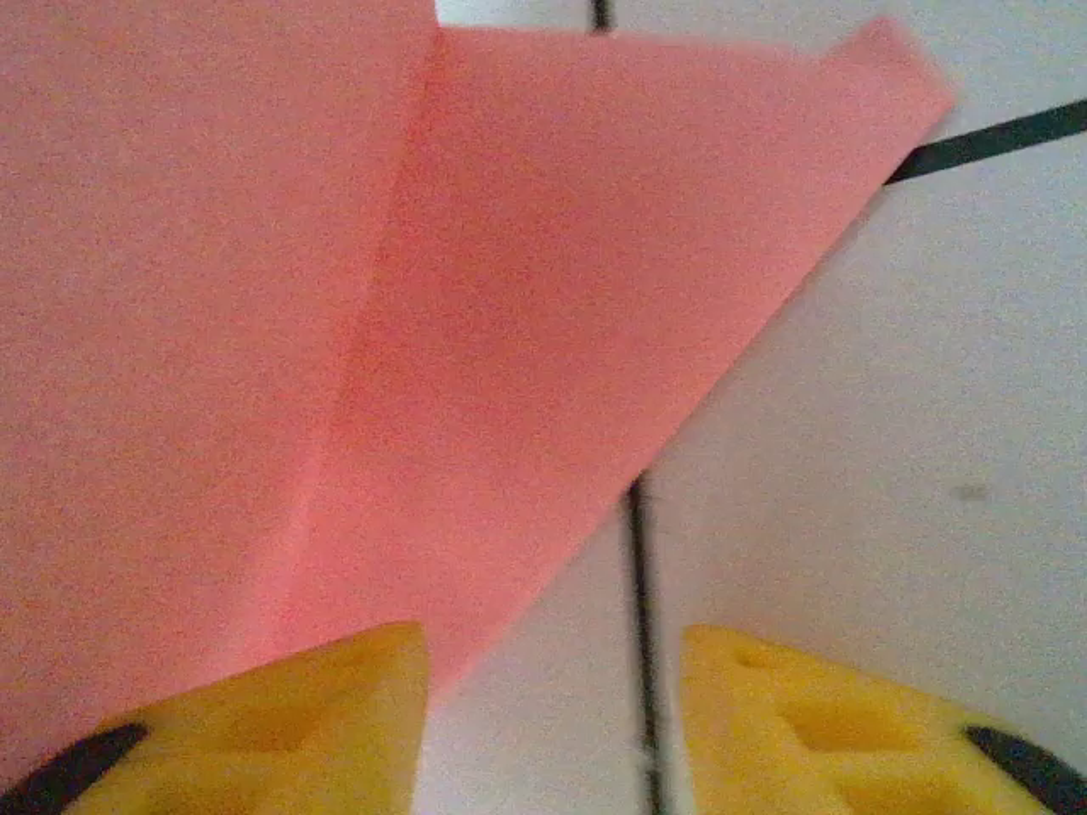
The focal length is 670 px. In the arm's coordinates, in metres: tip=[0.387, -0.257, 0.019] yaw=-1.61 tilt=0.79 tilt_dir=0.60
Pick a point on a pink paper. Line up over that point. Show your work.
Pink paper: at (510, 306)
Where the gripper would land: (596, 639)
Gap right in the picture ~ -0.013 m
Gap up in the picture ~ 0.055 m
Picture right, in the arm's axes = (cos(yaw), sin(yaw)) = (cos(-1.61), sin(-1.61)) = (-0.039, -0.999)
Picture up, in the arm's axes = (-sin(yaw), cos(yaw)) = (0.999, -0.039)
Move = gap right * picture right + gap up * picture up = -0.013 * (-0.039, -0.999) + 0.055 * (0.999, -0.039) = (0.055, 0.011) m
Goal = tip + move = (0.387, -0.257) + (0.055, 0.011) = (0.442, -0.246) m
Length of the move = sqrt(0.055**2 + 0.011**2) = 0.056 m
Lined up before moving (within 0.02 m)? 0.056 >= 0.02, so no
